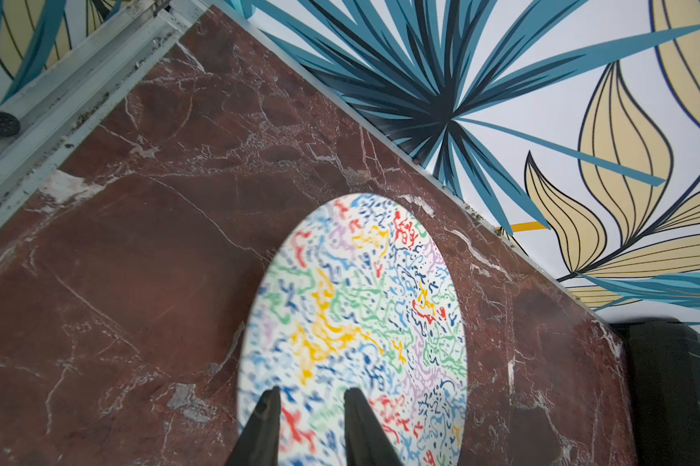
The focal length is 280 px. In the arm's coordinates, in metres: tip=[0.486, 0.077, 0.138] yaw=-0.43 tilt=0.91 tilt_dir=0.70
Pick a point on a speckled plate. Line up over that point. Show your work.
Speckled plate: pixel (360, 297)
Spot straight below the gripper: (231, 371)
Error right in the picture ≈ 0.088 m
Error up in the picture ≈ 0.049 m
Picture right, in the arm's axes = (cos(yaw), sin(yaw)) = (cos(-0.43), sin(-0.43)) = (0.909, -0.417)
Picture up, in the arm's axes = (-sin(yaw), cos(yaw)) = (0.417, 0.909)
Move = error right × picture right + error up × picture up = 0.088 × (0.909, -0.417) + 0.049 × (0.417, 0.909) = (0.100, 0.008) m
Goal = tip + move = (0.486, 0.077) + (0.100, 0.008) = (0.586, 0.085) m
Length of the move = √(0.100² + 0.008²) = 0.100 m
Lined up to begin with (within 0.02 m)? 0.100 ≥ 0.02, so no
